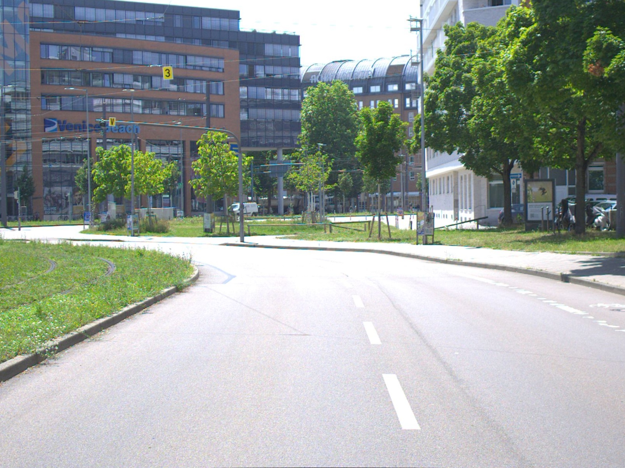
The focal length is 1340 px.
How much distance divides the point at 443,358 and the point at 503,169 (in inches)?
2319

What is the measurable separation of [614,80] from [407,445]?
25.5 metres

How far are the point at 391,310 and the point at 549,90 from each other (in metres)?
12.8

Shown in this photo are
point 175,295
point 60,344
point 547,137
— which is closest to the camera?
point 60,344

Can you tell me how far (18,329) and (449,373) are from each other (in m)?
5.37

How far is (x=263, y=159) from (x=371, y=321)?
58.5 m

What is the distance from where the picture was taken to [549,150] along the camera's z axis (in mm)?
54345

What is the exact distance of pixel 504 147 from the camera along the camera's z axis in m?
61.1

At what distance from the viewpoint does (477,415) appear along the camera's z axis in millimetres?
10330

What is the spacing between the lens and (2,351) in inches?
500

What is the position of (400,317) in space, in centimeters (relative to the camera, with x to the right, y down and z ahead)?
(131, 122, 1972)

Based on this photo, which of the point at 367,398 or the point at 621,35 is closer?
the point at 367,398

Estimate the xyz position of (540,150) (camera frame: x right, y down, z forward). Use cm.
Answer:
(912, -333, 5360)

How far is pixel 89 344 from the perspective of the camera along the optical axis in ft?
48.8

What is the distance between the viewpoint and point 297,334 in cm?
1696

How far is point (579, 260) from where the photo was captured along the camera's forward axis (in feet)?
120

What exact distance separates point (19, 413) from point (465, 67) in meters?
60.6

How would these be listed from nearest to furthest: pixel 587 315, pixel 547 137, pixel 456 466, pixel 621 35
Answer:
pixel 456 466 < pixel 587 315 < pixel 621 35 < pixel 547 137

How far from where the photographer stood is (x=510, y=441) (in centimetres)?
898

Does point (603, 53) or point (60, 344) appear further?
point (603, 53)

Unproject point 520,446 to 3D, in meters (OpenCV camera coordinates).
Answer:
(1.39, 1.41, 8.93)

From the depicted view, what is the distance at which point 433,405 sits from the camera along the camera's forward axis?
35.5 ft
